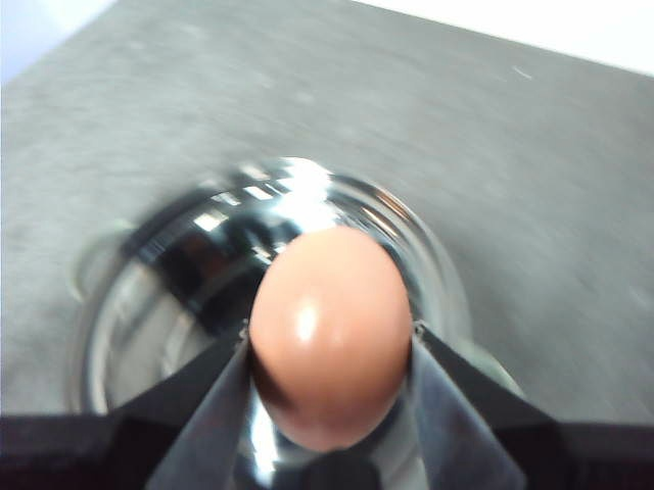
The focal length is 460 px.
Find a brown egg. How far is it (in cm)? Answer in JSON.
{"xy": [330, 322], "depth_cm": 10.3}
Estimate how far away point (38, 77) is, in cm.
66.5
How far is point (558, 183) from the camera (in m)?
0.446
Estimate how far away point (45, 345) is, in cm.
43.2
